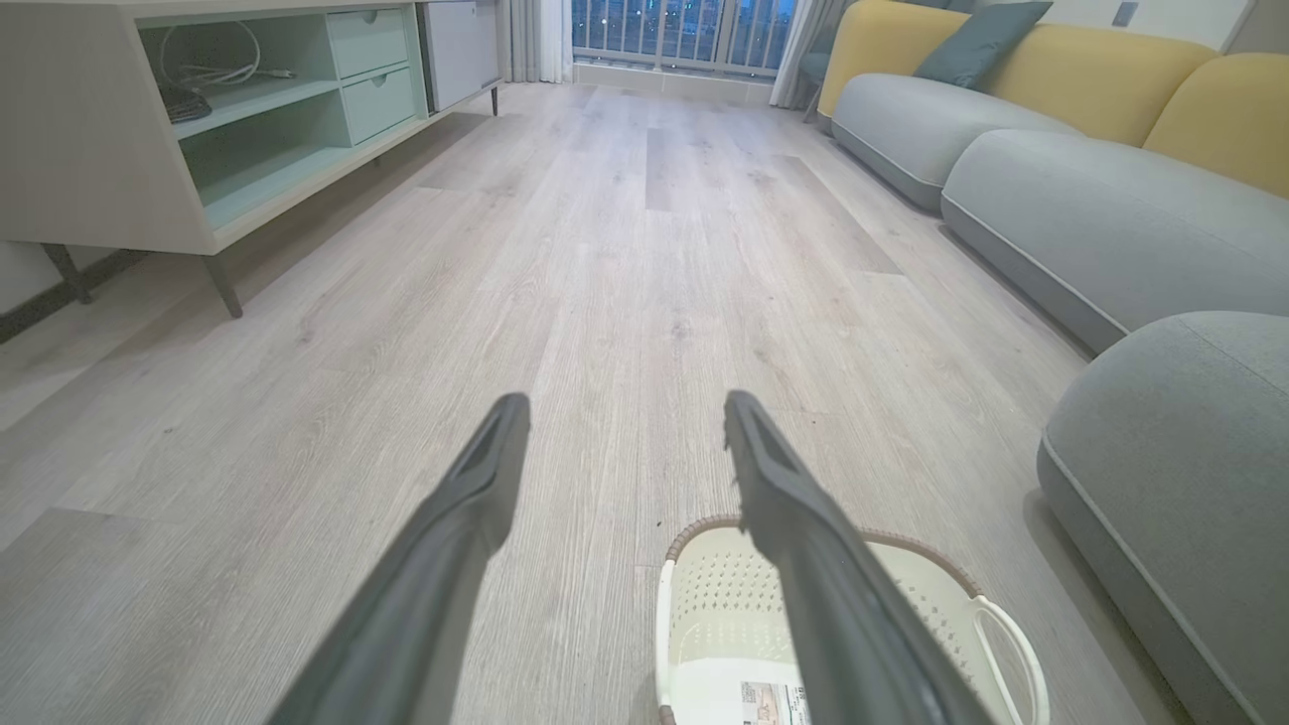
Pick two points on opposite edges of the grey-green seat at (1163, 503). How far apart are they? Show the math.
Actual size ≈ 40.2 cm
Edges: (1163, 319), (1163, 673)
Size in pixels = 673 - 319 = 354 px
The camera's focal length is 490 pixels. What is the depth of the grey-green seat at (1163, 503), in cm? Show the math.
Distance = focal length × actual size / size in pixels = 490 × 40.2 / 354 = 55.6 cm
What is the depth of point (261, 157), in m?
1.14
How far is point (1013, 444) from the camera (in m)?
0.85
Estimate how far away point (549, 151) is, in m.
2.07
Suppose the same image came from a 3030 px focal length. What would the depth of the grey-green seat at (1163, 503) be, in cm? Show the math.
Distance = focal length × actual size / size in pixels = 3030 × 40.2 / 354 = 344.1 cm
